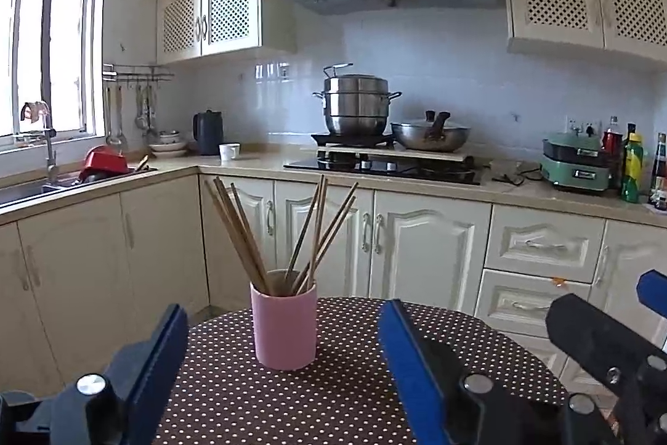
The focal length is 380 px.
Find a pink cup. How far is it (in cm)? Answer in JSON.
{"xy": [284, 322], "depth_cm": 43.1}
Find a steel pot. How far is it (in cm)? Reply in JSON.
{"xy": [434, 132], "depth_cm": 122.0}
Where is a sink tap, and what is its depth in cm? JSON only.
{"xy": [34, 110], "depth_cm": 123.0}
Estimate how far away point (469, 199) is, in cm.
107.6
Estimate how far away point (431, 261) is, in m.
1.190
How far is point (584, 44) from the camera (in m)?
0.923
